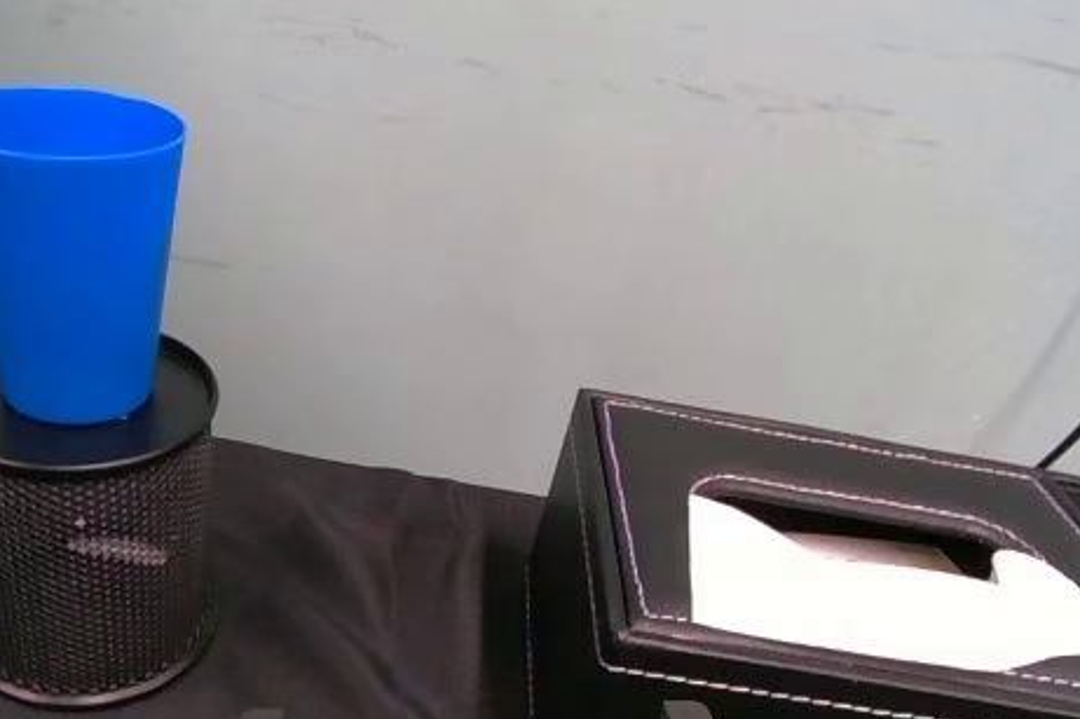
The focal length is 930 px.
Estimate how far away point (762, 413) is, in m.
0.755
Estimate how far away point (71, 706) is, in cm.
29.3
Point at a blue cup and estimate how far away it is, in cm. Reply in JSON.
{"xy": [62, 174], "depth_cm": 21.7}
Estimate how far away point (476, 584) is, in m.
0.374
